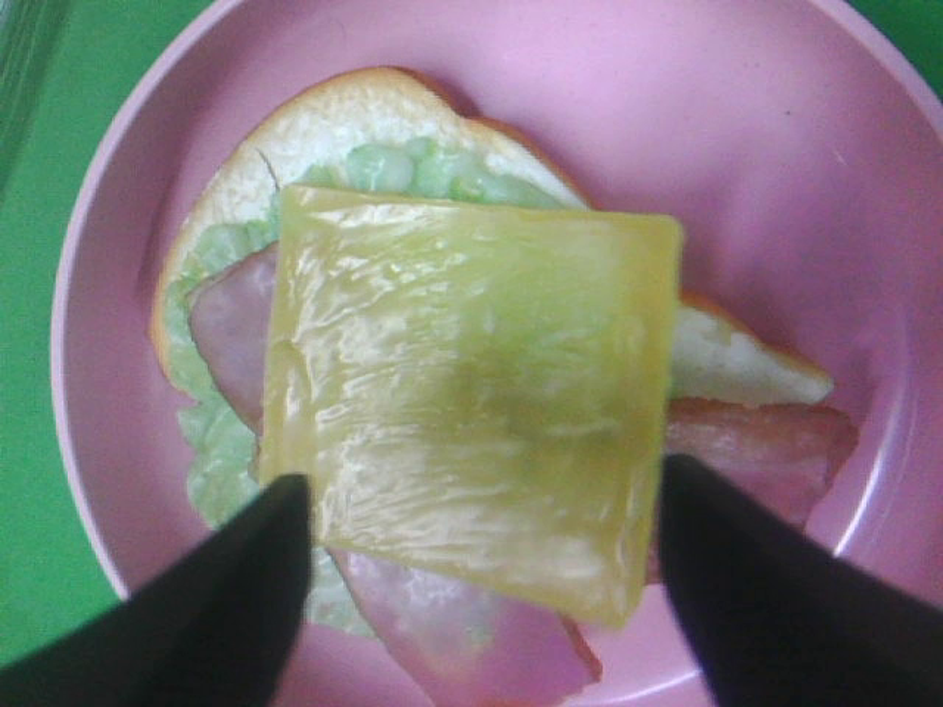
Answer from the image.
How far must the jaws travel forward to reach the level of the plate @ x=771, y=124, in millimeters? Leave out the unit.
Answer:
63
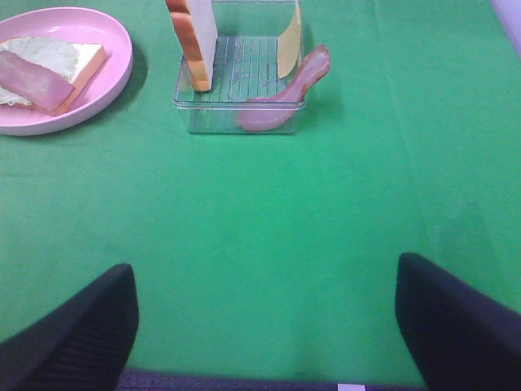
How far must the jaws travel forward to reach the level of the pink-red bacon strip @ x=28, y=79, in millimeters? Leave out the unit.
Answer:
347
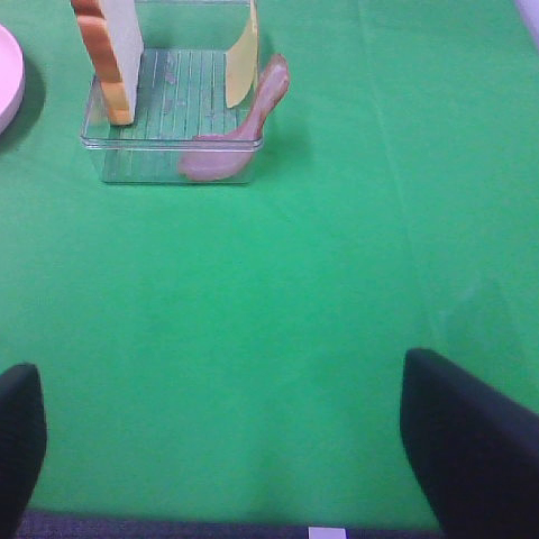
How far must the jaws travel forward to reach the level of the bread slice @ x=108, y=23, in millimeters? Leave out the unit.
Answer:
332
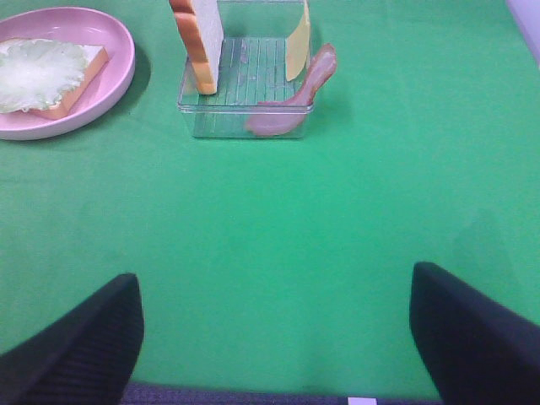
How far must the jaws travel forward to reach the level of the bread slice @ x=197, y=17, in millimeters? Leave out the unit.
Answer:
330
